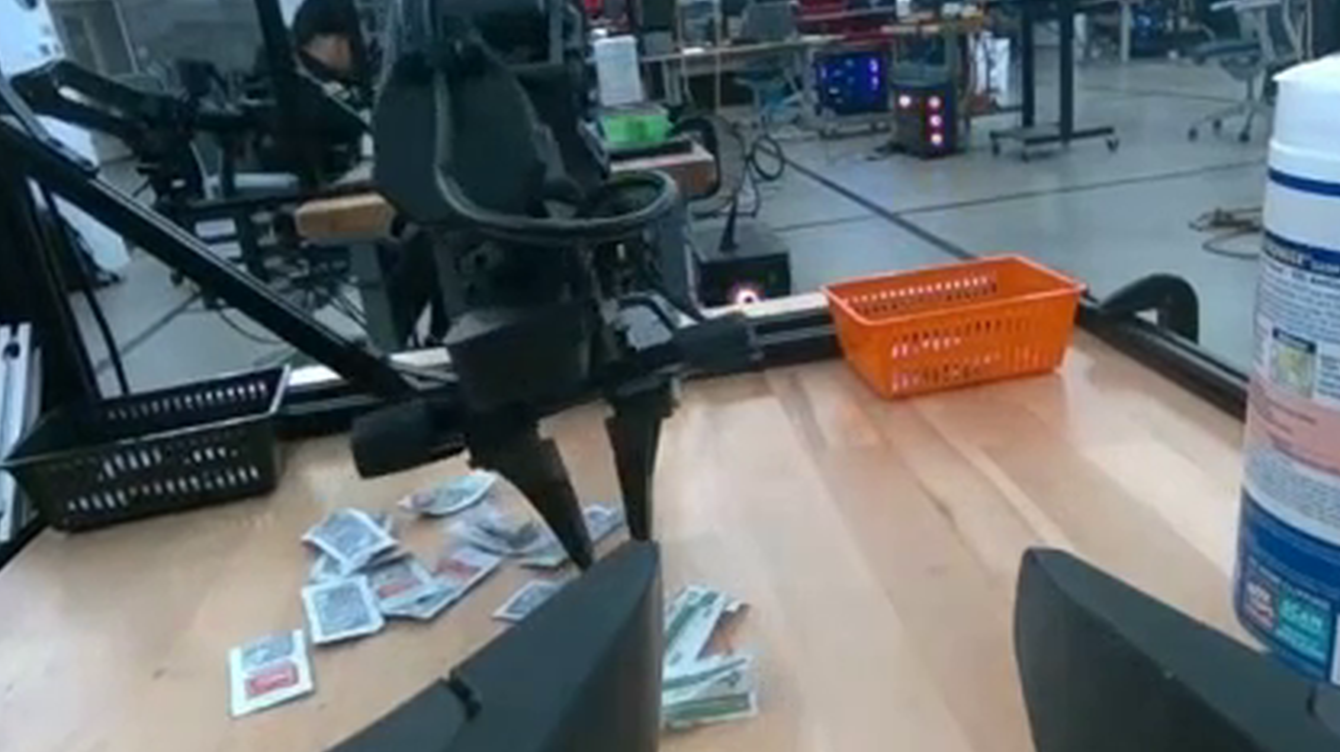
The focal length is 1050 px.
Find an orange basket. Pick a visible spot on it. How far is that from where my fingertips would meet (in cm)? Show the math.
Where the fingertips would meet: pixel (838, 615), depth ≈ 10.9 cm
Orange basket: pixel (949, 326), depth ≈ 67.9 cm
Forward = object depth − fingertip depth = 67.9 − 10.9 = 57.0 cm
Right of the fingertips ≈ 12.8 cm
Down from the fingertips ≈ -9.1 cm
Distance = √(forward² + right² + down²) = √(57.0² + 12.8² + (-9.1)²) = 59.1 cm
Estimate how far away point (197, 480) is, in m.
0.637
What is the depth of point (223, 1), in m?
4.516
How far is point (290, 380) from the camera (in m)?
0.722
